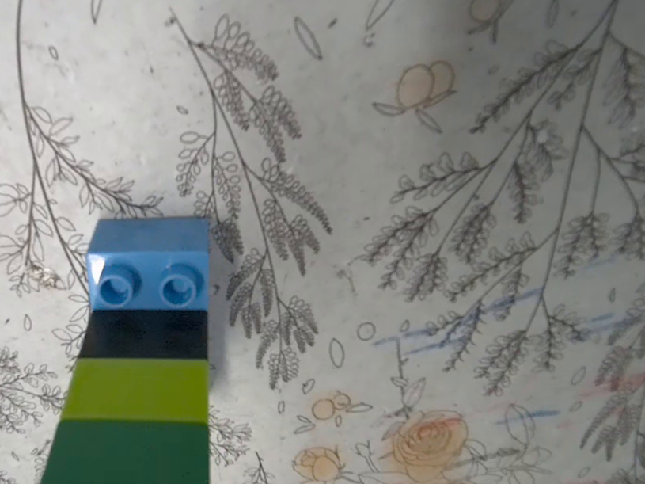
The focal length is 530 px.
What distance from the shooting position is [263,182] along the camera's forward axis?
0.150 m

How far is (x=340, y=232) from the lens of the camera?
163 millimetres

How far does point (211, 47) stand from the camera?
132 mm

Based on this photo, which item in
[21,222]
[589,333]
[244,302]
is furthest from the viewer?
[589,333]

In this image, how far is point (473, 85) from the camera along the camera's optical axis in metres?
0.155

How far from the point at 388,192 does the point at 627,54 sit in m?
0.059

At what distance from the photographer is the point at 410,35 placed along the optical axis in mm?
145

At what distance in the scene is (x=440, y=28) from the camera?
14.6 centimetres

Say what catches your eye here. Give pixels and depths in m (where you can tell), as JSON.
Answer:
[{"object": "blue base brick", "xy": [149, 272], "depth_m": 0.127}, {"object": "brick column", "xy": [135, 398]}]

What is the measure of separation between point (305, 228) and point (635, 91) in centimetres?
8.4

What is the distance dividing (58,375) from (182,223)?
2.70 inches

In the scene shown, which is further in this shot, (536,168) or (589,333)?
(589,333)

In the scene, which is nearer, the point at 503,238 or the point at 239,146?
the point at 239,146

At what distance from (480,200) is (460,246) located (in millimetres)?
13

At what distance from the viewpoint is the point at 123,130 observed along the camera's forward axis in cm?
13.3

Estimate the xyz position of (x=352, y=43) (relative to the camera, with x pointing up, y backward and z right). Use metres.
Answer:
(0.044, -0.141, 0.005)

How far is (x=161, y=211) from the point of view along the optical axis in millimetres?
145

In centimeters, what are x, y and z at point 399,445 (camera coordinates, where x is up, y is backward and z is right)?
(-7.0, -20.7, 2.6)
